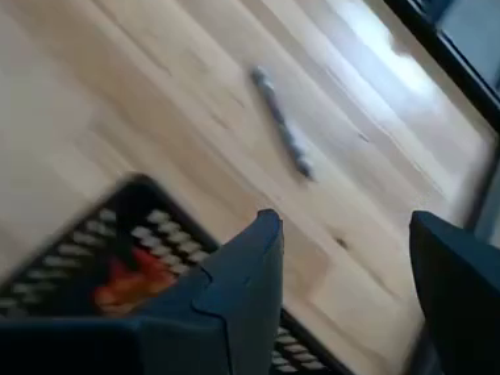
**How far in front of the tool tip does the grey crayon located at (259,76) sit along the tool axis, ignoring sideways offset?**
Approx. 215 millimetres

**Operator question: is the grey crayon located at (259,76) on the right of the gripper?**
No

